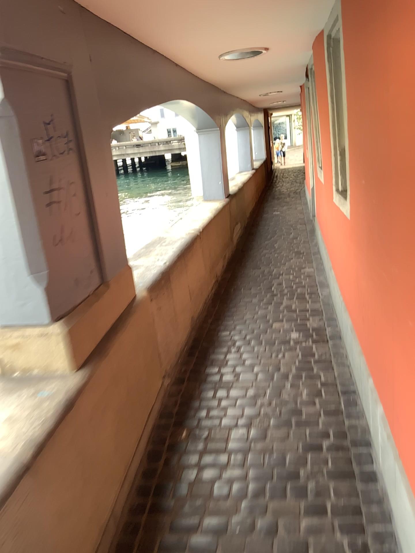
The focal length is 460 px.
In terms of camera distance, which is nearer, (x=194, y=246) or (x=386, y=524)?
(x=386, y=524)

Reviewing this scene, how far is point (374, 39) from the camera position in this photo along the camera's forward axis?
143 centimetres

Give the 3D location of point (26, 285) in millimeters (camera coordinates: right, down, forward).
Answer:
(-652, 53, 1662)

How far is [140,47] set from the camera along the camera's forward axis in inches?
110

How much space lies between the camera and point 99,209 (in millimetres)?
2158

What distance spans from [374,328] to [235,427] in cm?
93

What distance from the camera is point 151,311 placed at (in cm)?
270

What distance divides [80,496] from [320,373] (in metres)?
1.66

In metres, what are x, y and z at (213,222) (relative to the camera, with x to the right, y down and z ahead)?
(0.08, -0.49, 4.70)

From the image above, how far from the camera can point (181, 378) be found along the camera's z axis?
2.95 meters

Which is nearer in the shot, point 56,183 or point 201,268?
point 56,183

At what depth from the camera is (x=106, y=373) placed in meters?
1.92

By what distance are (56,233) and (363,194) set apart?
1.19 metres

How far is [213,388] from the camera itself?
2.78 meters

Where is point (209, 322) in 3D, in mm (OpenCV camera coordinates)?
(26, 422, 3773)

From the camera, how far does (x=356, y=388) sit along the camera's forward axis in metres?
2.34

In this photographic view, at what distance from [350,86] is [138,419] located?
6.10 feet

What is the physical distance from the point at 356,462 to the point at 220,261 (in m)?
2.93

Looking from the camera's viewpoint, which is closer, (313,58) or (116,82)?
(116,82)

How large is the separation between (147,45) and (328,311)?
216 cm

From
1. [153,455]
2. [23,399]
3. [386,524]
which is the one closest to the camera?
[23,399]

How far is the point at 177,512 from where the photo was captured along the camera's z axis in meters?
1.90

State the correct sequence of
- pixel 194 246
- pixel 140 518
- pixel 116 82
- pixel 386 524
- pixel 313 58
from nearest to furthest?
1. pixel 386 524
2. pixel 140 518
3. pixel 116 82
4. pixel 313 58
5. pixel 194 246
